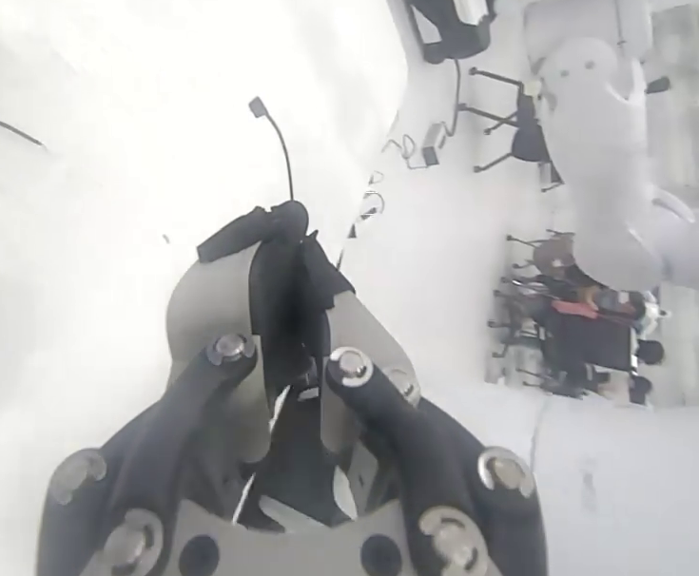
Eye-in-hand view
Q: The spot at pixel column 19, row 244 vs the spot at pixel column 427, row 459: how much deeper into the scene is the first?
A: 14.6 centimeters
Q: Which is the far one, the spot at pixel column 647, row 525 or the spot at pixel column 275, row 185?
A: the spot at pixel column 275, row 185
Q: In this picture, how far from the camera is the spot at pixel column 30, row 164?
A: 22.5 centimeters
